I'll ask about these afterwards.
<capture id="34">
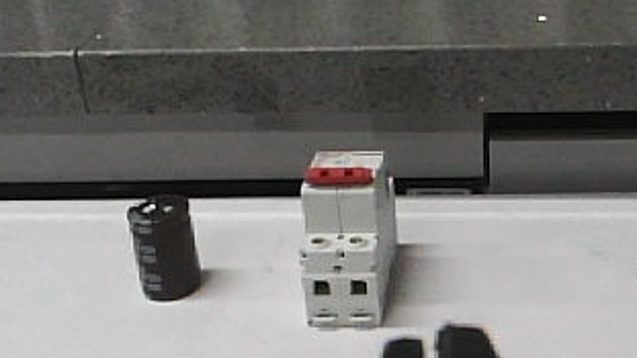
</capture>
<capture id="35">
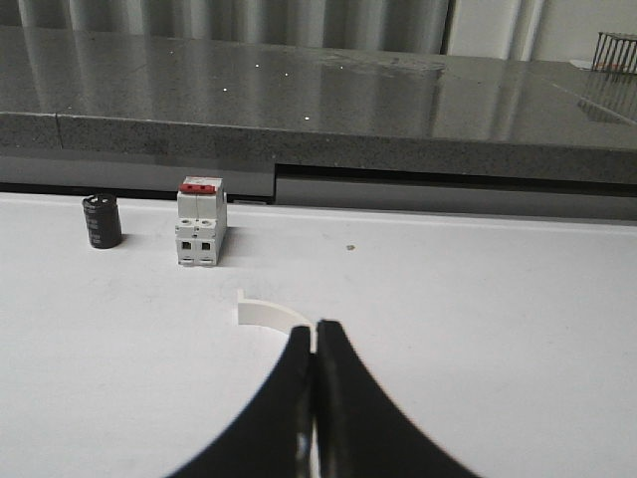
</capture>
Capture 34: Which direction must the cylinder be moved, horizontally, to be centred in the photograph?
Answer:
right
